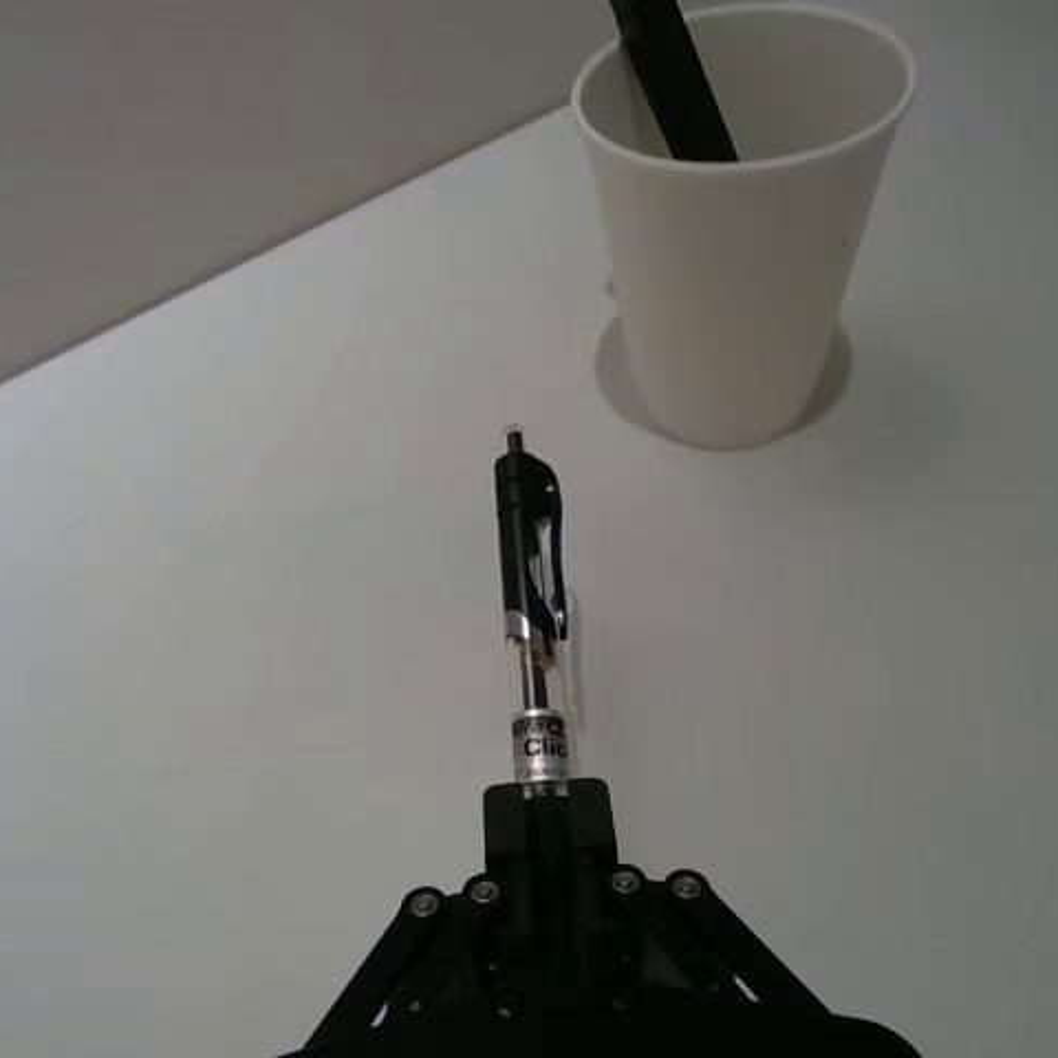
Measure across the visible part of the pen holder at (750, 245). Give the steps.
Actual span ≈ 7.8 cm
Edges: (594, 171), (853, 257)
Span in the image = √((853 - 594)² + (257 - 171)²) = 273 px
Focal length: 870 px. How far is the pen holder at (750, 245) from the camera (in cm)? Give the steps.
Distance = focal length · actual span / span in the image = 870 · 7.8 / 273 = 24.9 cm
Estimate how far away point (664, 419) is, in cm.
30.1
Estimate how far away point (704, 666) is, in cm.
25.0
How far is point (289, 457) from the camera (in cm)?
32.3
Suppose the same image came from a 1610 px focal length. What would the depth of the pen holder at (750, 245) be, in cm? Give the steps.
Distance = focal length · actual span / span in the image = 1610 · 7.8 / 273 = 46.0 cm
